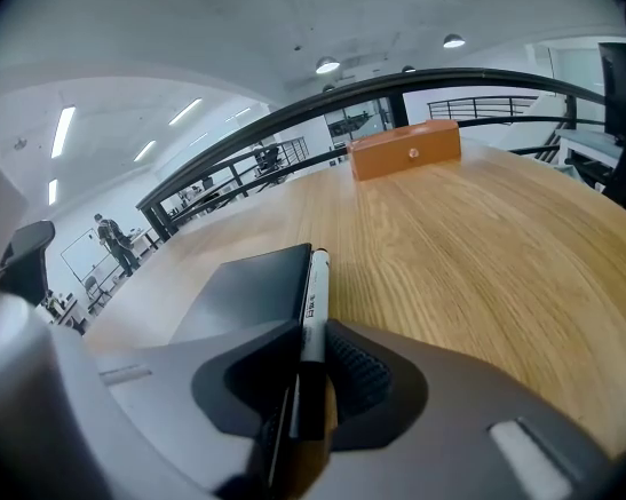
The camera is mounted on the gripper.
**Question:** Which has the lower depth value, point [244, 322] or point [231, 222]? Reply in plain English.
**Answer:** Looking at point [244, 322] and point [231, 222], the camera sits closer to point [244, 322].

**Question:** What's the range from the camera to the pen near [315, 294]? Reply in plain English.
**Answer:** Measured from the camera, the pen near [315, 294] is 12.6 cm away.

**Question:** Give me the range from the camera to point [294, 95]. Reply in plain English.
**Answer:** Point [294, 95] appears at a camera distance of 456.4 cm.

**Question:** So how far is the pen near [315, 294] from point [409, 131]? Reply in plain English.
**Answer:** The distance separating the pen near [315, 294] and point [409, 131] is roughly 48.7 cm.

